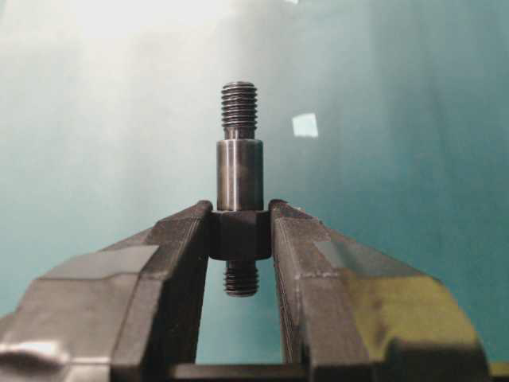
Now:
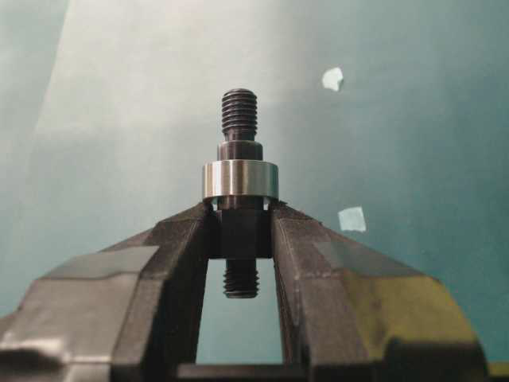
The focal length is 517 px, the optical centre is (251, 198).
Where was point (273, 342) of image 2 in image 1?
hidden
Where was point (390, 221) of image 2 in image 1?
[342, 128]
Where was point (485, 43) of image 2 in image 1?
out of view
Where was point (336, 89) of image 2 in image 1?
[295, 2]
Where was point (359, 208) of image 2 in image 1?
[313, 116]
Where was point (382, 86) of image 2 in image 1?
[340, 0]
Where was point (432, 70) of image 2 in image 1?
out of view
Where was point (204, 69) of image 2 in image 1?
out of view
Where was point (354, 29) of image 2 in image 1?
out of view
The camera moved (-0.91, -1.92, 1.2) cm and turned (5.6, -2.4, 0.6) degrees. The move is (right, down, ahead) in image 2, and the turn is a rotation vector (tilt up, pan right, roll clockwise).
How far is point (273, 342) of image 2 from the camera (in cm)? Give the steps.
Same point in image 1: hidden, so can't triangulate
Depth ~ 21.9 cm
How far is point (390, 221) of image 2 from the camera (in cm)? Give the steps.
Same point in image 1: (342, 128)
Lens distortion: small
Without the rotation = (342, 128) rotated by (-5.6, 2.4, -0.6) degrees = (363, 178)
Parallax in y = 178 - 221 = -43 px
Pixels from centre = 178 - 198 = -20 px
Depth = (focal length * move down - pixels from centre * move ahead) / parallax = (517 * (-1.92) - (-20) * 1.2) / (-43) = (-992.64 - (-24)) / (-43) = -968.64 / (-43) = 22.5 cm
